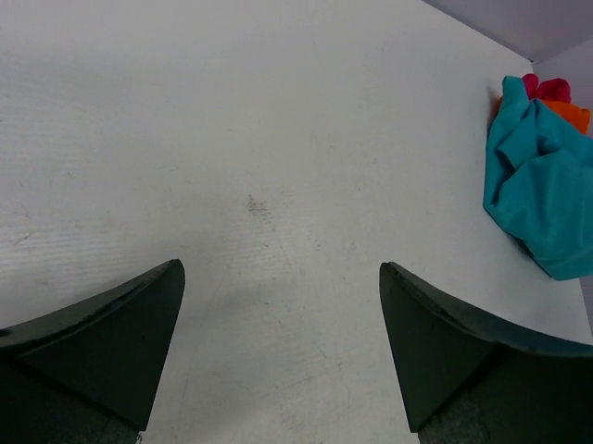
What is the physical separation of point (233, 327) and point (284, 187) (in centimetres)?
10.7

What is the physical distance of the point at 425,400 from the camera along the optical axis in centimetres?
9.7

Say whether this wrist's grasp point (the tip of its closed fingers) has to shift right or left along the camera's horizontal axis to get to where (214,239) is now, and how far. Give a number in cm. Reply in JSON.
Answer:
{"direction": "left", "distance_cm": 4.6}

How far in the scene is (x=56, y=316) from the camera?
86mm

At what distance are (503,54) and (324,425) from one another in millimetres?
613

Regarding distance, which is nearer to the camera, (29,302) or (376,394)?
(29,302)

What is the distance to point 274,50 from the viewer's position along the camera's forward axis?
28.8 centimetres

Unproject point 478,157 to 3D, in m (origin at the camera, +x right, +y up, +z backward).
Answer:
(0.236, 0.088, -0.464)

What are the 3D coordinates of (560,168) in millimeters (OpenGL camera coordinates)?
(327, 71, -444)

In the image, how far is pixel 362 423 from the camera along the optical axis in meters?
0.28

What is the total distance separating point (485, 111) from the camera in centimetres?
50.2

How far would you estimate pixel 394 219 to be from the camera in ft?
1.12

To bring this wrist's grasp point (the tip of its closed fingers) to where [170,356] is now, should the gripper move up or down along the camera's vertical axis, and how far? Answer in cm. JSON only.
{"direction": "down", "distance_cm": 5.6}

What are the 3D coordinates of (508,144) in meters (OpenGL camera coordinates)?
(0.278, 0.106, -0.469)

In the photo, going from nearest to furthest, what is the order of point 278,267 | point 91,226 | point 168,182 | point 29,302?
point 29,302 < point 91,226 < point 168,182 < point 278,267

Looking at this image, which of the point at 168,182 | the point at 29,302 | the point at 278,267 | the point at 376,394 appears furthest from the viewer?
the point at 376,394

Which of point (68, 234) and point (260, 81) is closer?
point (68, 234)

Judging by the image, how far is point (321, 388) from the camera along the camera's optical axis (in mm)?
260

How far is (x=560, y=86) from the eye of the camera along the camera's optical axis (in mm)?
560

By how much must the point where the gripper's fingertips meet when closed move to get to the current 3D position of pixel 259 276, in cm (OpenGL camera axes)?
(-1.8, -1.6, -9.6)

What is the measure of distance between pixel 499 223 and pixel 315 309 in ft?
1.05

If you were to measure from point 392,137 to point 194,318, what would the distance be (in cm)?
25.7

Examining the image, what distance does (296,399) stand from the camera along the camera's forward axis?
24.6 cm

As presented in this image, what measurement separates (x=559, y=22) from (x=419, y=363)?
68.7cm

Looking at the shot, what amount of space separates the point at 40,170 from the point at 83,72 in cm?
6.2

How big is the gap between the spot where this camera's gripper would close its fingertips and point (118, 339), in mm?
70

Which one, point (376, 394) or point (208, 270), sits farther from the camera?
point (376, 394)
